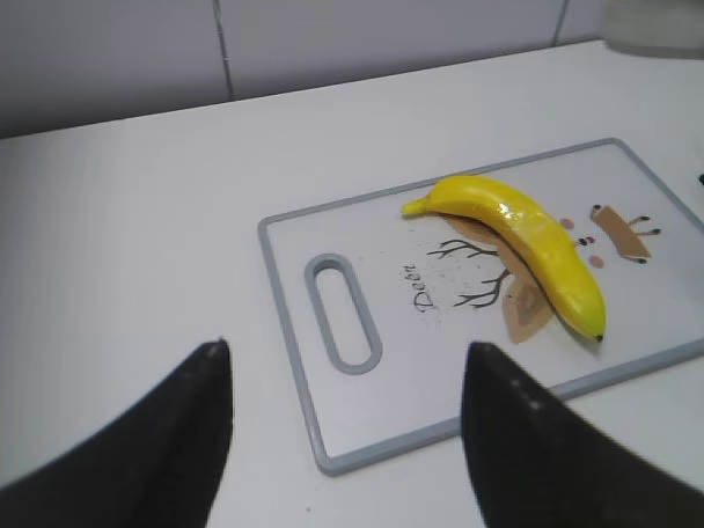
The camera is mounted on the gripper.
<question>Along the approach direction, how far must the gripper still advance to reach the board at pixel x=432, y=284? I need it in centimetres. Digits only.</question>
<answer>31.6</answer>
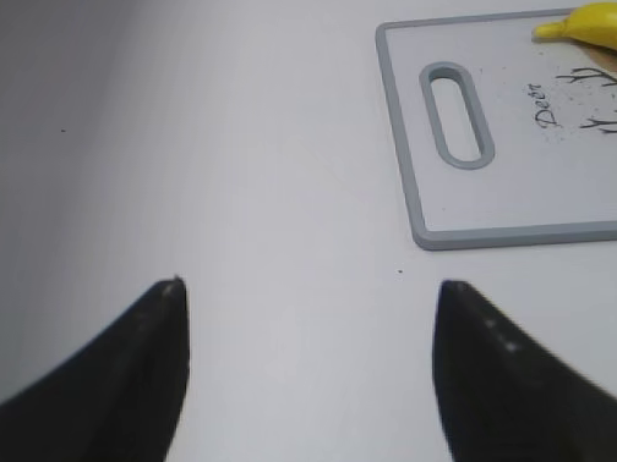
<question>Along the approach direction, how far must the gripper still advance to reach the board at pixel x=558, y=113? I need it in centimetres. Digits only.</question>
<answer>33.6</answer>
